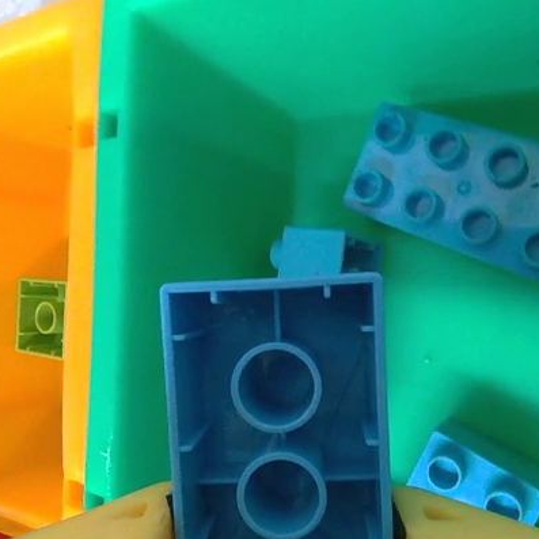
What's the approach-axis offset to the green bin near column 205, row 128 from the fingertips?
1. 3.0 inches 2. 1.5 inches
1
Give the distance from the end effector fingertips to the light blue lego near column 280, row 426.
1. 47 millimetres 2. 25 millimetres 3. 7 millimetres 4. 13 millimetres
2
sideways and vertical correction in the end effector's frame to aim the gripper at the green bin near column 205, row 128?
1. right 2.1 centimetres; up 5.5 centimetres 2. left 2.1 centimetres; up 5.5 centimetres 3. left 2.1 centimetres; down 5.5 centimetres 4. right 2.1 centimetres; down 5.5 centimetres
2
